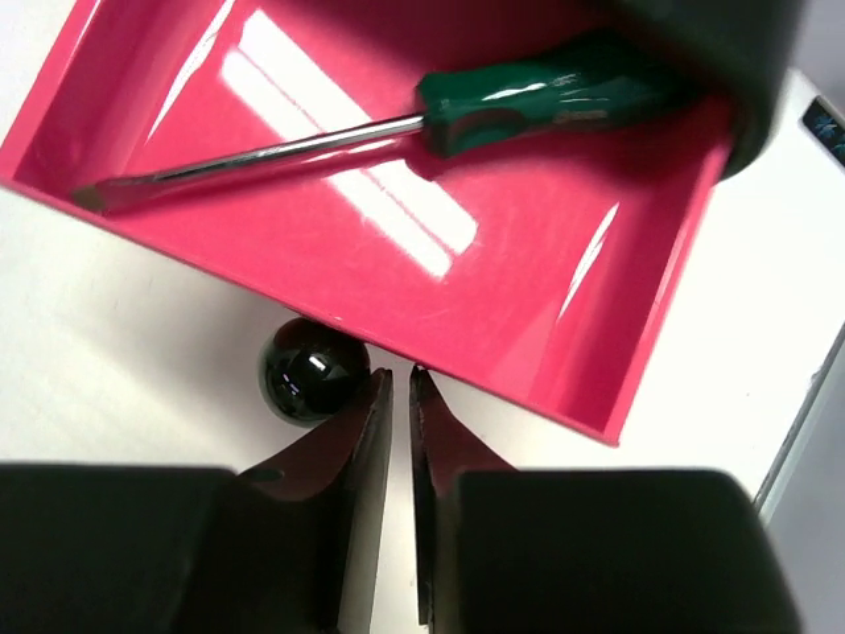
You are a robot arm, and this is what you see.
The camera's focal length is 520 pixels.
What is the distance that the fingertips are from the black knob in cm? Answer: around 2.9 cm
With a tolerance of 1 cm, is the gripper pointed at the pulled-out pink drawer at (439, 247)? Return a boolean. Answer: false
From this vantage point, how far off is the screwdriver in cm? Answer: around 12.9 cm
With respect to the gripper, is the screwdriver located on the left or on the right? Answer: right
How far must I push the gripper forward so the fingertips line up with the pulled-out pink drawer in cm? Answer: around 2.7 cm
